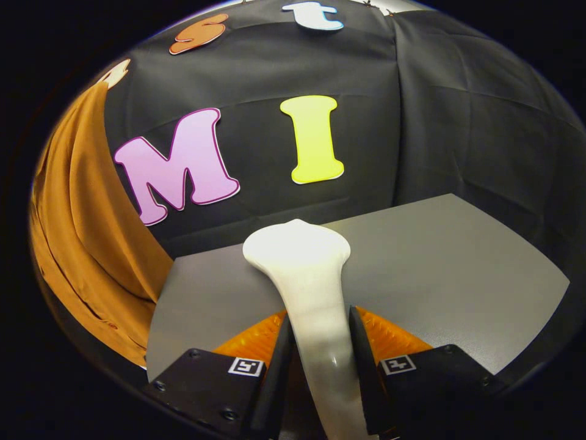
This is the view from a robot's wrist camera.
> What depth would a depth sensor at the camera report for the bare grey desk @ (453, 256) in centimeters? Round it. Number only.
17
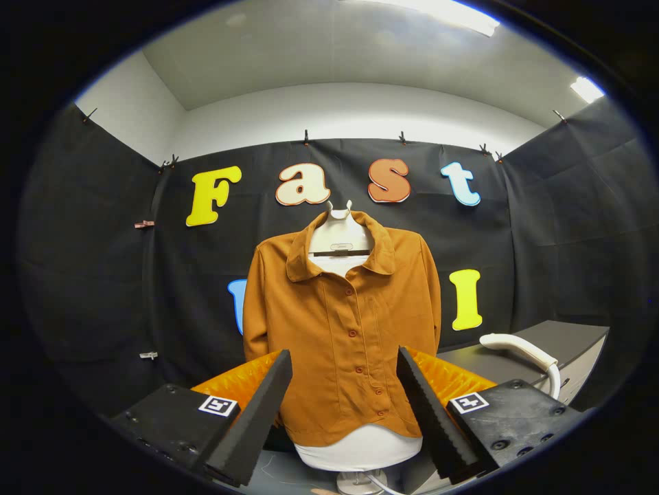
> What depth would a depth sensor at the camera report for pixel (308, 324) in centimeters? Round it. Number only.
42
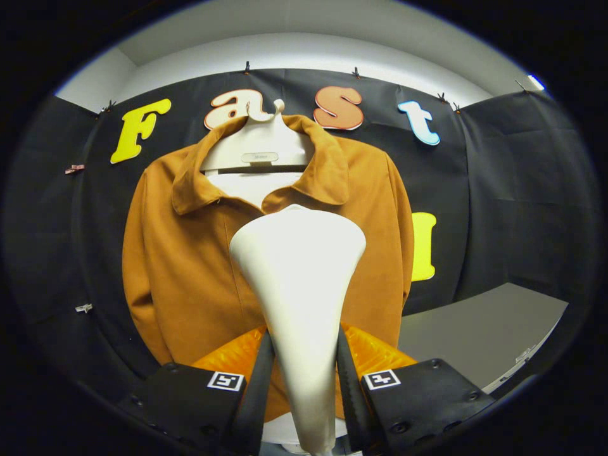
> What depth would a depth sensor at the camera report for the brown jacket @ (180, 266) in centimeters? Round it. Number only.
20
